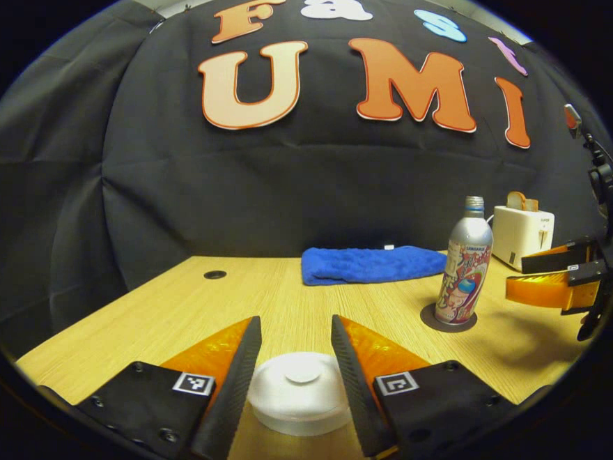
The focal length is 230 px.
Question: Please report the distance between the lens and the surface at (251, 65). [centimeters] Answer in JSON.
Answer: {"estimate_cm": 46.5}

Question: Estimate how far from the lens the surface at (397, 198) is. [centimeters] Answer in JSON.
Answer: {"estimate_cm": 56.6}

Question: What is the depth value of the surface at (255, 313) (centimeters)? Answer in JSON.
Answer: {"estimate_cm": 32.3}

